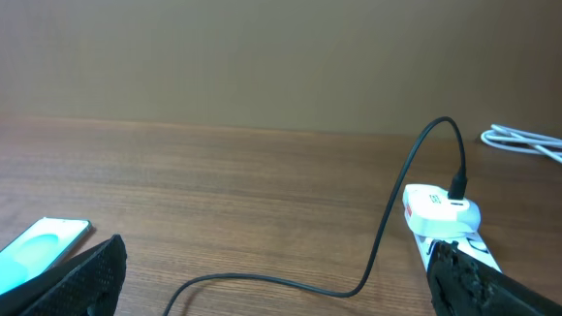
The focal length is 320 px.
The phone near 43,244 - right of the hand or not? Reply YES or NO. NO.
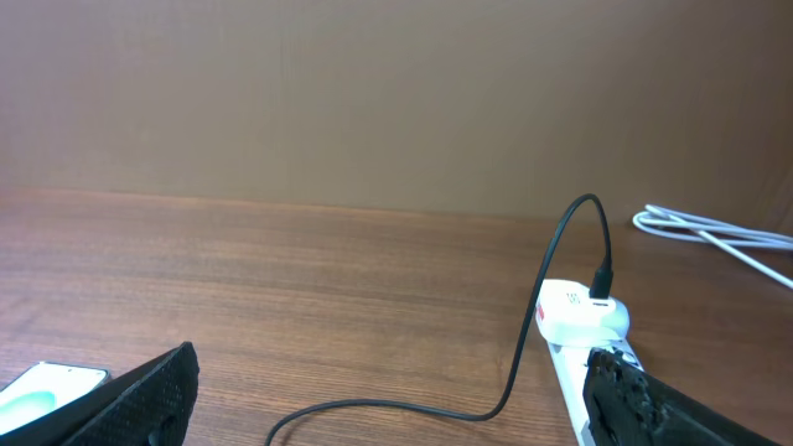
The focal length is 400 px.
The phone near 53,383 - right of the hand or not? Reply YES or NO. NO.
